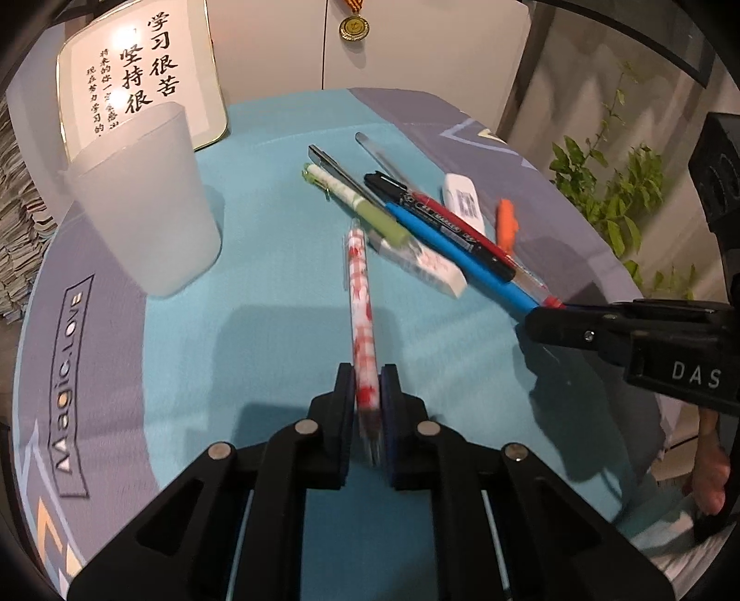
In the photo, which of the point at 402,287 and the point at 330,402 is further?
the point at 402,287

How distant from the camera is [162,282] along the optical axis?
0.132m

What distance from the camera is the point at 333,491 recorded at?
0.099m

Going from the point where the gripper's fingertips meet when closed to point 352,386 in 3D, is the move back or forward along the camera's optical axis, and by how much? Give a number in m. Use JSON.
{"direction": "back", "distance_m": 0.025}

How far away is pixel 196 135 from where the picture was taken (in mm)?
224

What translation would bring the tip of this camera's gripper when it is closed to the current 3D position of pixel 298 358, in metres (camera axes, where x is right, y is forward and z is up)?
(-0.035, 0.001, 0.008)

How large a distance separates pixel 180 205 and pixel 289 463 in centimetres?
12.8

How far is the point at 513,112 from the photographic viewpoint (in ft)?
2.176

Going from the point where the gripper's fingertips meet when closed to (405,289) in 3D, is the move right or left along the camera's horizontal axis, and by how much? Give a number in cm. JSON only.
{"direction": "right", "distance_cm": 2.0}

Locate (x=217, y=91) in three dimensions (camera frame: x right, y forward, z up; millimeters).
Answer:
(-169, 211, 231)

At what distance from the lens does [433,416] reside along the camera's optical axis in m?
0.121

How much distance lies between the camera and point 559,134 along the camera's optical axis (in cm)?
57.5

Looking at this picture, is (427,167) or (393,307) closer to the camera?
(393,307)

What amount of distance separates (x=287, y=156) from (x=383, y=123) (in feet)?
0.439

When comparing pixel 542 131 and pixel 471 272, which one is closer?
pixel 471 272

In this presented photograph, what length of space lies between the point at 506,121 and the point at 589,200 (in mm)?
425

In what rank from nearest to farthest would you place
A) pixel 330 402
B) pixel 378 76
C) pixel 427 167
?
pixel 330 402, pixel 427 167, pixel 378 76

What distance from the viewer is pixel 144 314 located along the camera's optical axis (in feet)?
0.435

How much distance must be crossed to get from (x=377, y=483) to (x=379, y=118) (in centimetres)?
36.1

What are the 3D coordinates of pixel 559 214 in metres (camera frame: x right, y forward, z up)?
(0.190, 0.231, 0.088)

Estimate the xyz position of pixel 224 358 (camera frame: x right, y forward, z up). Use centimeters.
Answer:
(-7.3, 12.6, -2.8)

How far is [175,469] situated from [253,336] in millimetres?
81

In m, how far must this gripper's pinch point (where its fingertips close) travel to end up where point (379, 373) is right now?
0.004

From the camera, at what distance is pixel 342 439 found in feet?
0.246

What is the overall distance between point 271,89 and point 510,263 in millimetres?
614

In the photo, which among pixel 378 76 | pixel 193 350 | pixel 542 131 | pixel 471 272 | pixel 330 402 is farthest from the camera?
pixel 542 131

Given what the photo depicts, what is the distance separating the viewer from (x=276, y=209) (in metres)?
0.189
